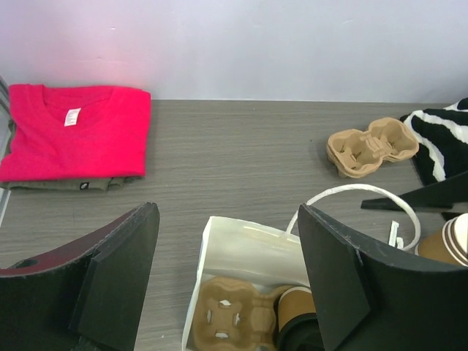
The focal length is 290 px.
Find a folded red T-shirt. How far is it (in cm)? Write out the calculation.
Position in the image: (73, 132)
Endpoints: (11, 136), (147, 139)
Apparent size = √((147 − 11)² + (139 − 136)²) = 136 px
Real size ≈ 24.6 cm
Depth = focal length × real size ÷ apparent size = 290 × 24.6 ÷ 136 = 52.5 cm
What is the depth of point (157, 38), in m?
0.529
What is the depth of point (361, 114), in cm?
72.6
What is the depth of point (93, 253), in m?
0.084
